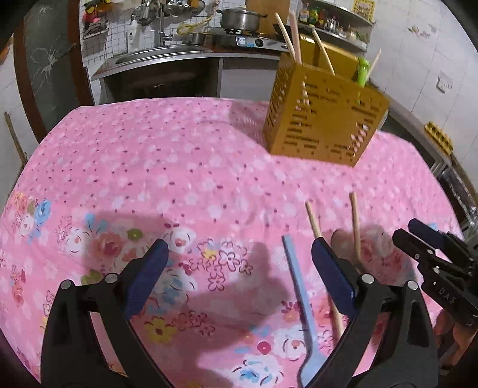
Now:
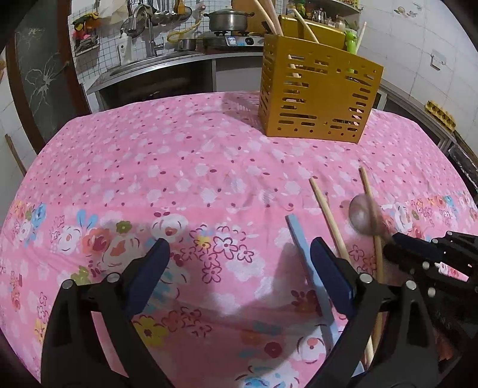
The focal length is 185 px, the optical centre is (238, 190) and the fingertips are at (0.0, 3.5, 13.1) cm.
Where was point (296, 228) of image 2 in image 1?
[290, 248]
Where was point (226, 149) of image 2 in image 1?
[232, 166]
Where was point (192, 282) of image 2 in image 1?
[199, 289]
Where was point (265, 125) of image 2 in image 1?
[269, 142]
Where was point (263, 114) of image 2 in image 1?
[269, 131]
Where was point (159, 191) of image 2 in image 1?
[169, 202]
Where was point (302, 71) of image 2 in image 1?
[313, 98]
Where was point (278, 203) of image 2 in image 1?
[277, 223]
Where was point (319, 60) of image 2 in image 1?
[331, 89]
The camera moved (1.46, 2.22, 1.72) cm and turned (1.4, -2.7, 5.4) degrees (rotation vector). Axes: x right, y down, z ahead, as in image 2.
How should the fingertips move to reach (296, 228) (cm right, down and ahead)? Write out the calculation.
In image 1: (290, 248)
Lens distortion: too large to triangulate
Estimated depth ≈ 14.3 cm
Right of the camera ≈ 4.7 cm
Down from the camera ≈ 3.1 cm
Offset = (right, down, depth) - fingertips = (4.7, 3.1, 14.3) - (0.0, 3.5, 13.1) = (4.7, -0.4, 1.2) cm
Would closing now pinch that exact spot? maybe
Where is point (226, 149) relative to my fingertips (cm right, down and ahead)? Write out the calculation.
In image 1: (232, 166)
Lens distortion: small
Corrected for the turn = (232, 166) rotated by (-1.4, 2.7, -5.4) degrees = (239, 171)
Shift in y = 171 - 149 = 22 px
Pixels from centre = 171 - 190 = -19 px
Depth = (focal length · move down - pixels from centre · move ahead) / shift = (185 · 2.22 - (-19) · 1.72) / 22 = (410.7 - (-32.68)) / 22 = 443.38 / 22 = 20.2 cm
Right of the camera = (x - centre x) · depth / focal length = (226 - 238) · 20.2 / 185 = -1.3 cm
Down from the camera = (y - centre y) · depth / focal length = (149 - 190) · 20.2 / 185 = -4.5 cm
Offset = (right, down, depth) - fingertips = (-1.3, -4.5, 20.2) - (0.0, 3.5, 13.1) = (-1.3, -8.0, 7.1) cm
Would closing now pinch that exact spot? no
